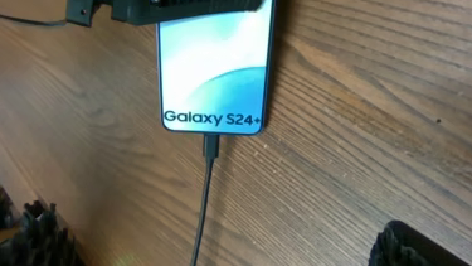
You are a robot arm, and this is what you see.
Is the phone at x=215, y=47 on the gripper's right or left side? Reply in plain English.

The phone at x=215, y=47 is positioned to the gripper's left.

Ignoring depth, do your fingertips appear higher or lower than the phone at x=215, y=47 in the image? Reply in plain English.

In the image, the fingertips appear lower than the phone at x=215, y=47.

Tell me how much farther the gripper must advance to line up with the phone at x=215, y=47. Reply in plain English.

The axial distance from the jaws to the phone at x=215, y=47 is 18.7 cm.

